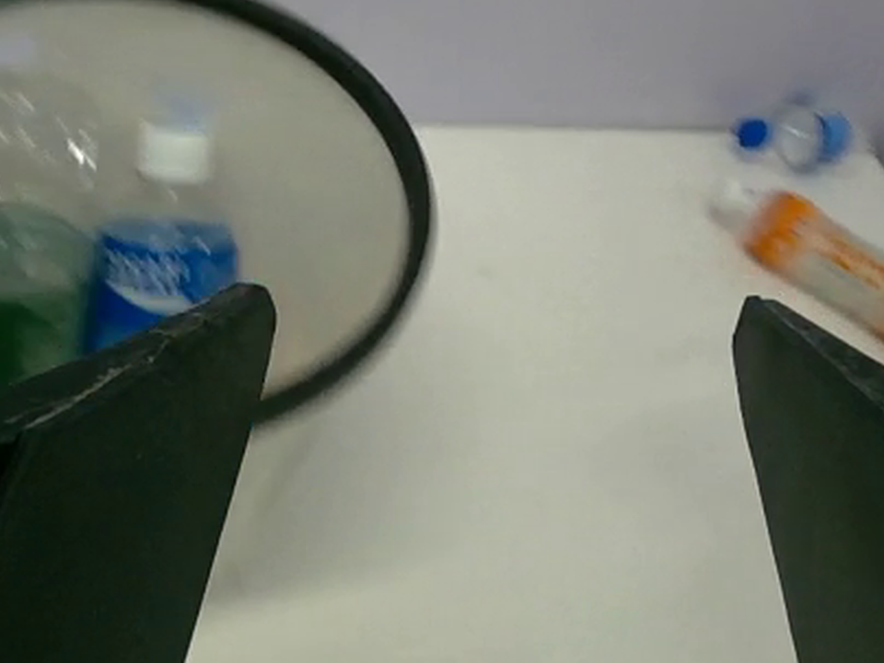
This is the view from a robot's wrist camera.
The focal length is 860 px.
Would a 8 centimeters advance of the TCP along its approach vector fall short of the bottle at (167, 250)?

Yes

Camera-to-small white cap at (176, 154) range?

Around 36.8 centimeters.

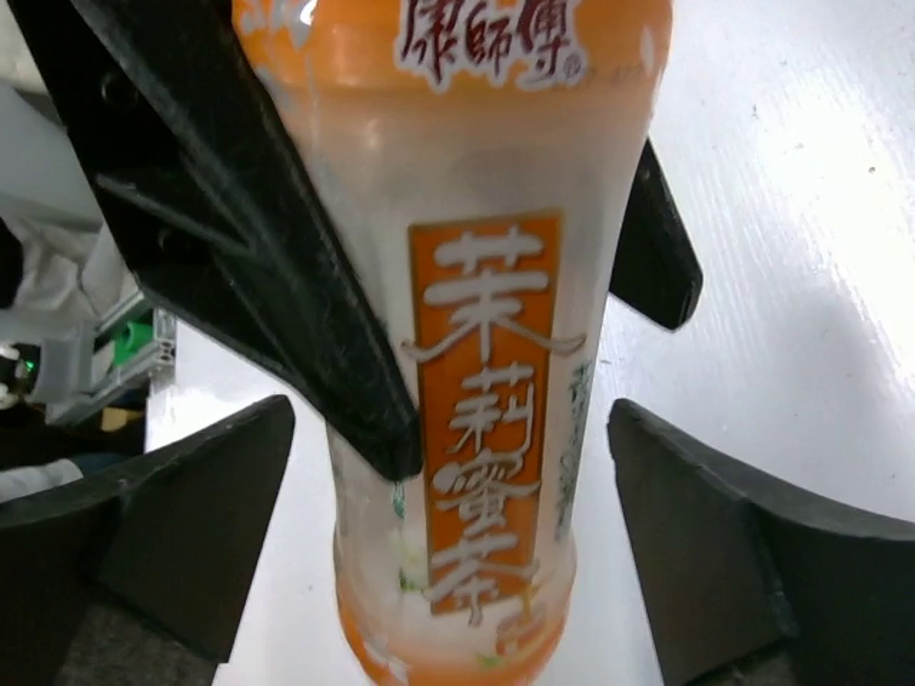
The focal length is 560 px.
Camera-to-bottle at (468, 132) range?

Around 6.5 centimeters.

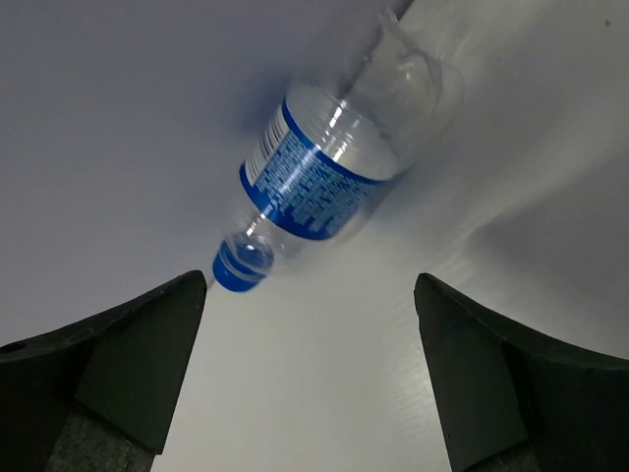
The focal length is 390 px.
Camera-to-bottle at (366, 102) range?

Around 14.9 centimeters.

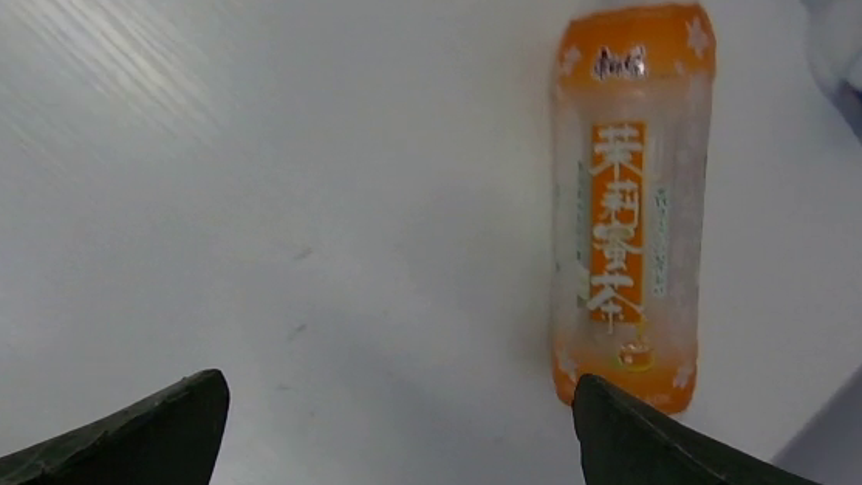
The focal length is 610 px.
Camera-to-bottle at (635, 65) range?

Around 23.3 centimeters.

